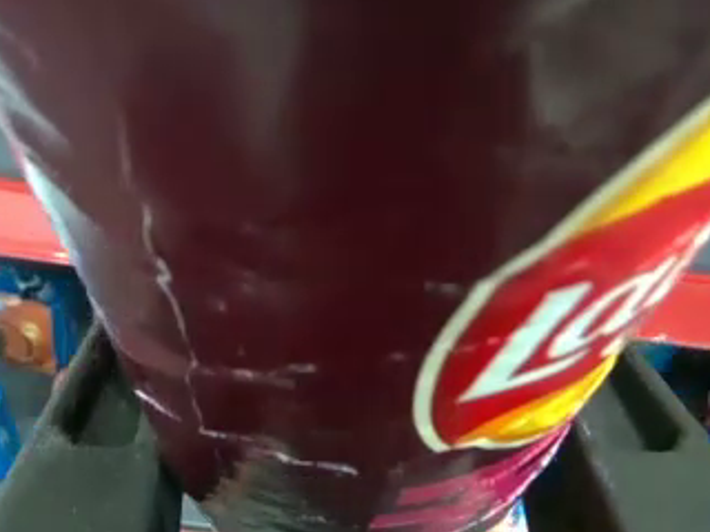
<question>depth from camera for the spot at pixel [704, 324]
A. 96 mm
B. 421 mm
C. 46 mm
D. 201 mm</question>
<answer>B. 421 mm</answer>
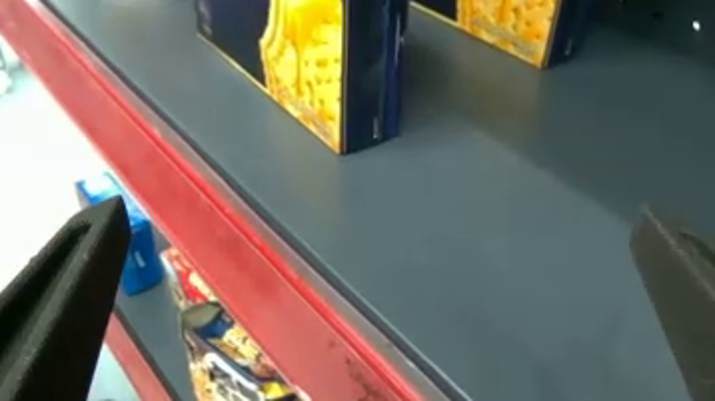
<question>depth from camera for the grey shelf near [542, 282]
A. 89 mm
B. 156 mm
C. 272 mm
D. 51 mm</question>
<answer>C. 272 mm</answer>
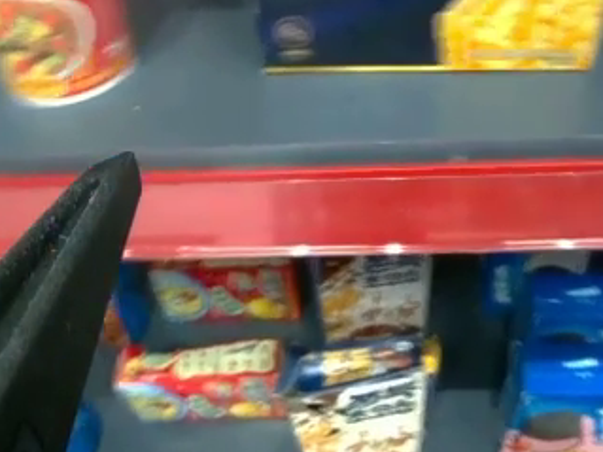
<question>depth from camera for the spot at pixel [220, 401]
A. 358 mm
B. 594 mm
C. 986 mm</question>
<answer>B. 594 mm</answer>
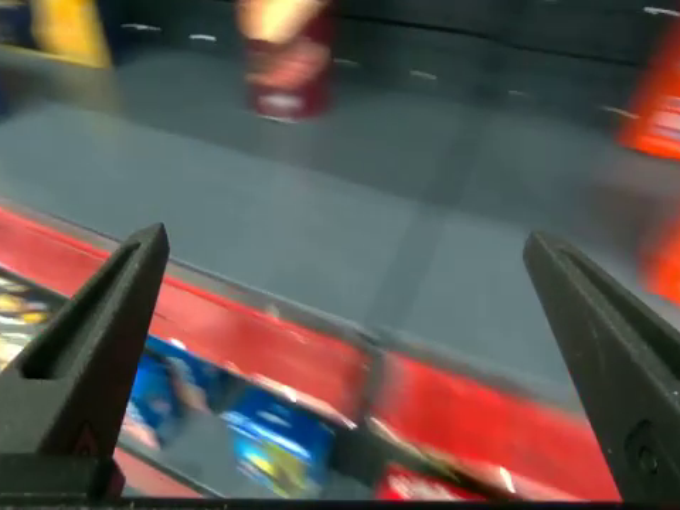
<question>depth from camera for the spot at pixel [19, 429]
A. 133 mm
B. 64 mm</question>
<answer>B. 64 mm</answer>
